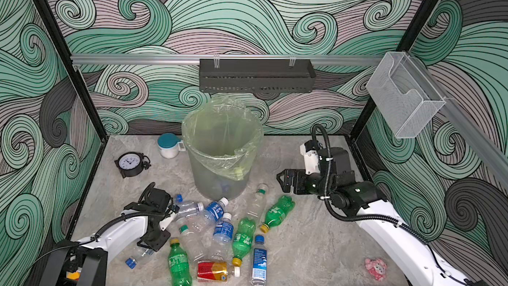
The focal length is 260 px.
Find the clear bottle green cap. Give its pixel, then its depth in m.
(255, 208), 1.004 m
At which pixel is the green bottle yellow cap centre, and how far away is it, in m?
(242, 239), 0.851 m
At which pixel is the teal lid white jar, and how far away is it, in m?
(169, 144), 1.101 m
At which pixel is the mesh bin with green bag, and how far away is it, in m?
(218, 132), 1.007 m
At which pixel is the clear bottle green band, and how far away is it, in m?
(194, 247), 0.892 m
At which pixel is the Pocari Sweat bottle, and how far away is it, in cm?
(223, 232), 87.3 cm
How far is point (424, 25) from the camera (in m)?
0.86
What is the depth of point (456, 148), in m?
0.75
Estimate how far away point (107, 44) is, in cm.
94.9
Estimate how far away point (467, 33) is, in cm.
71.8
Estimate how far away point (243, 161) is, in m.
0.82
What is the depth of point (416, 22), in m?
0.86
